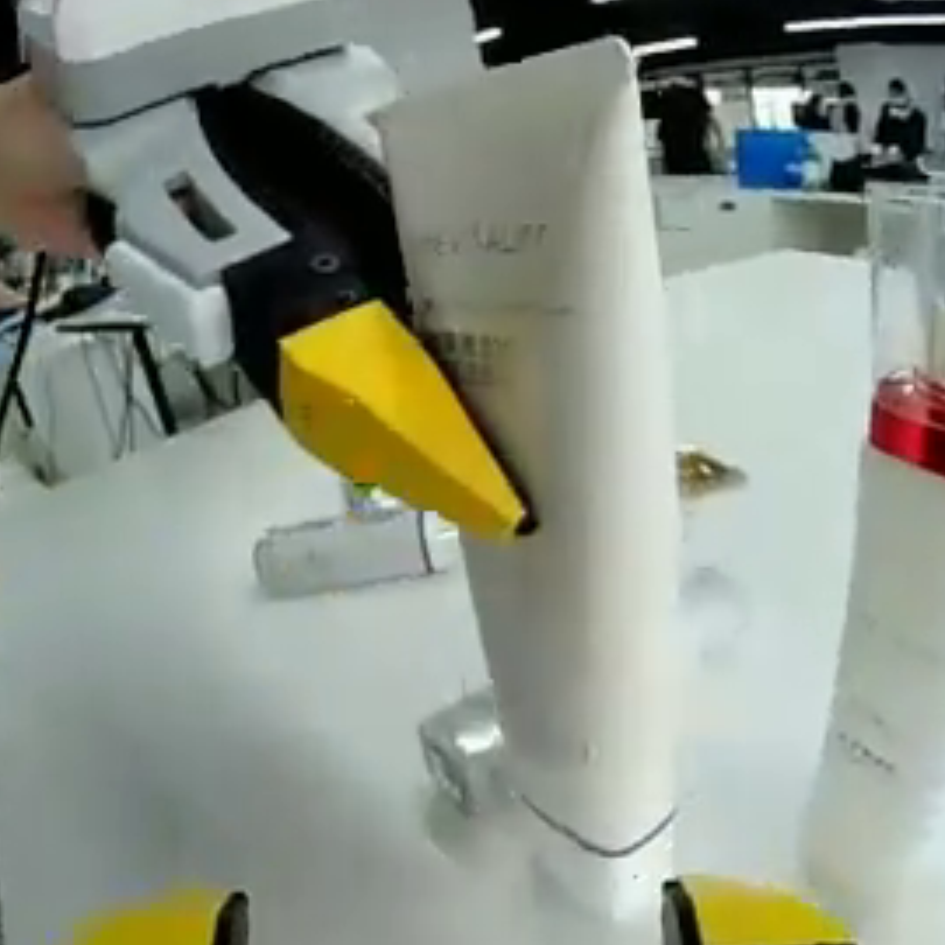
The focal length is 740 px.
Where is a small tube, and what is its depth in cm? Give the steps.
Pixel: (344, 554)
Endpoints: (253, 565), (432, 533)
Apparent span = √((432 - 253)² + (565 - 533)²) = 182 px
True span ≈ 8.8 cm
Distance from the camera = focal length × true span / apparent span = 740 × 8.8 / 182 = 35.8 cm
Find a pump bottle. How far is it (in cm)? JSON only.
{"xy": [943, 554], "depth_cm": 10.7}
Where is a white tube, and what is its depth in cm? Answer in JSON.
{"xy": [551, 446], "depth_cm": 11.2}
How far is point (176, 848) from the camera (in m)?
0.22
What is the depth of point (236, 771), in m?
0.25
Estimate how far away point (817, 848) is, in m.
0.17
